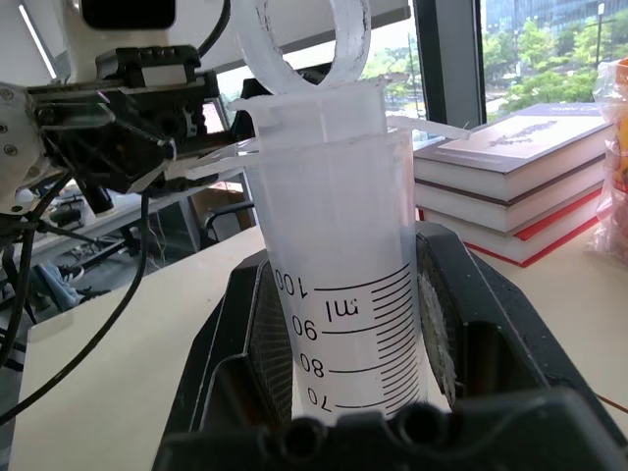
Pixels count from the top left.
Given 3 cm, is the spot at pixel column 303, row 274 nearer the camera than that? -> no
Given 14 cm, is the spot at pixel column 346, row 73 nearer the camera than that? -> yes
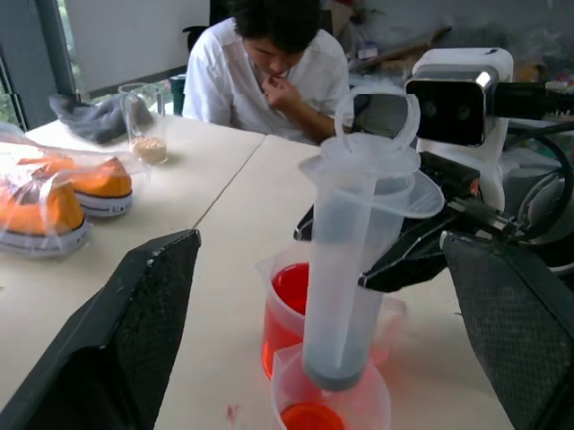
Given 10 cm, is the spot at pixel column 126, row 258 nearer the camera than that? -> yes
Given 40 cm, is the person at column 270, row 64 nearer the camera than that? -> no
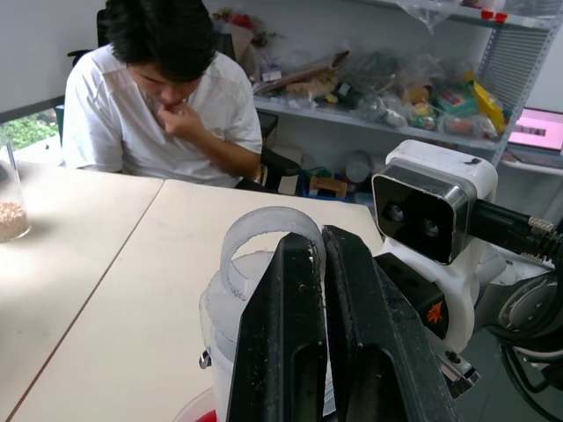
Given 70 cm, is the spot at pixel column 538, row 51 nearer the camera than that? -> no
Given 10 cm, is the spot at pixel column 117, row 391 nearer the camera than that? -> no
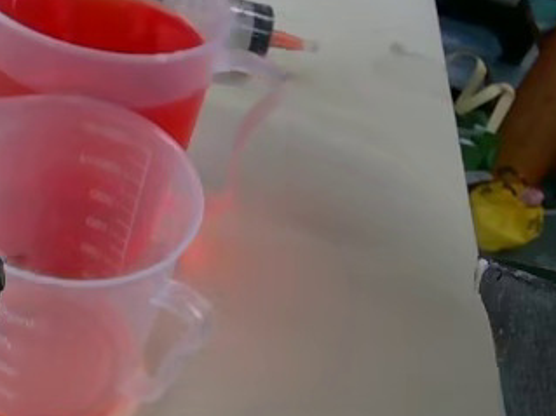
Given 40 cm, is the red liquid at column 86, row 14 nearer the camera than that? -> yes
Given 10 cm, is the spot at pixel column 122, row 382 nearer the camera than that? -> no
